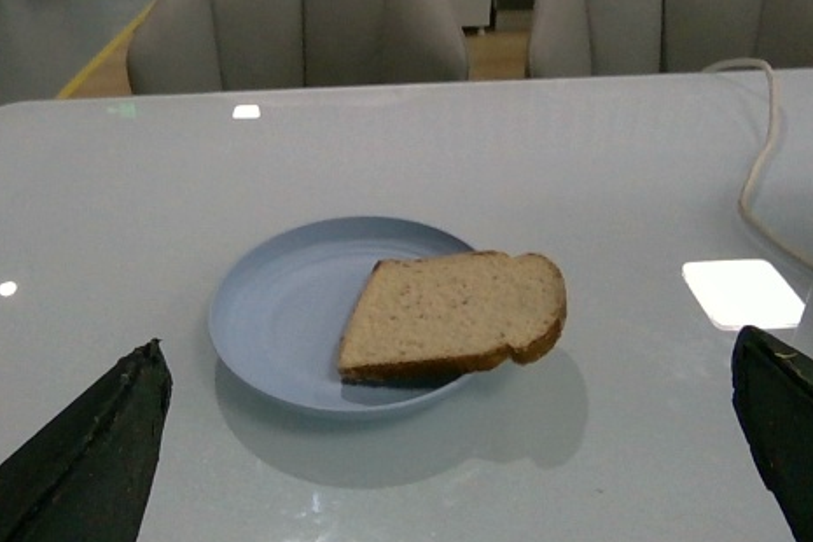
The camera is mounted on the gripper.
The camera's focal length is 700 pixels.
1. With x increasing rightward, is the step dx from the plate near x=284, y=301 to the image centre positive?
Yes
2. If this photo were flipped top-to-bottom, on which side of centre would the plate near x=284, y=301 be: left or right?
Left
